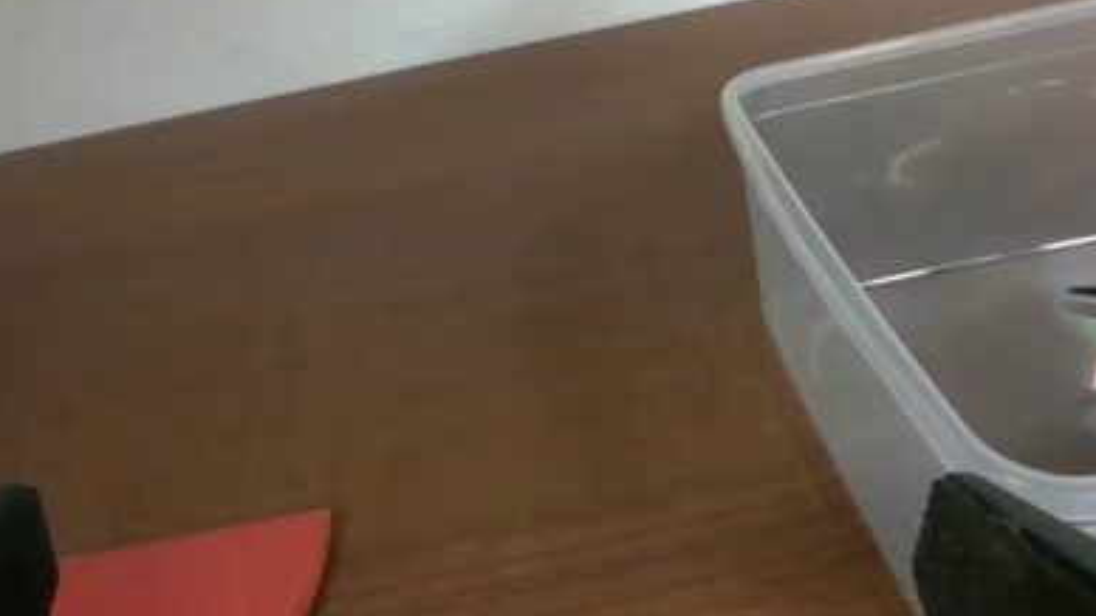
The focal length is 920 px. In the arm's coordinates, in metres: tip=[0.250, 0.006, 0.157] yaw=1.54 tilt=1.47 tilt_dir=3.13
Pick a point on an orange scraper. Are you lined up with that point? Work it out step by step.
Orange scraper: pixel (179, 614)
Going straight down, the gripper lands: below the image
Offset right in the image: about -0.128 m
Offset up in the image: about 0.109 m
Image right, in the arm's axes = (cos(yaw), sin(yaw)) = (cos(1.54), sin(1.54)) = (0.031, 1.000)
Image up, in the arm's axes = (-sin(yaw), cos(yaw)) = (-1.000, 0.031)
Move = offset right * image right + offset up * image up = -0.128 * (0.031, 1.000) + 0.109 * (-1.000, 0.031) = (-0.113, -0.125) m
New position = tip + move = (0.250, 0.006) + (-0.113, -0.125) = (0.137, -0.119) m
Distance to move = sqrt((-0.113)^2 + (-0.125)^2) = 0.169 m
Lined up (within 0.02 m)? 0.169 >= 0.02, so no
